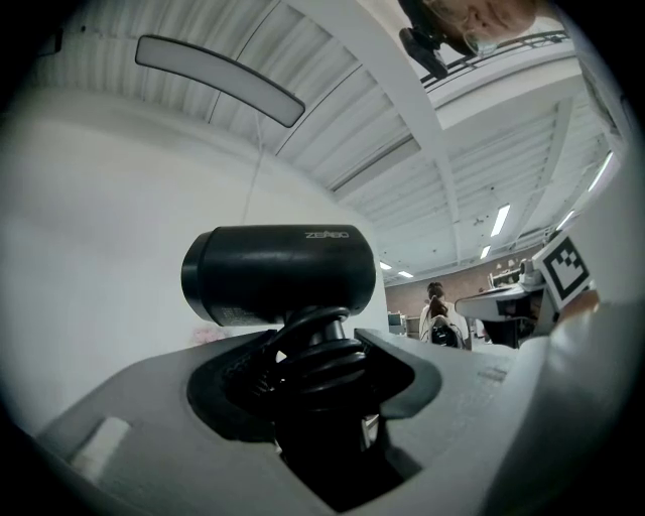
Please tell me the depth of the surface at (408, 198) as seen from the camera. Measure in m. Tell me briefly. Looks like 1.93 metres.
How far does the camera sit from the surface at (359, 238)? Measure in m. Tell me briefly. Around 0.11 metres.
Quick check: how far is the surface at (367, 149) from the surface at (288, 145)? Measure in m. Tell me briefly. It comes to 0.77 metres.
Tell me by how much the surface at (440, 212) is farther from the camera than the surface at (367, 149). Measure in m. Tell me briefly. That's about 0.81 metres.
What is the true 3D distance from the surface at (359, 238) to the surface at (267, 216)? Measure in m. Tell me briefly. That's roughly 0.98 metres.
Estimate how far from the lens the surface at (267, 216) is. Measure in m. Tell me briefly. The camera is 0.97 metres from the surface at (267, 216).
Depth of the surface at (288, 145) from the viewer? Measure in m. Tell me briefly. About 1.23 metres from the camera.
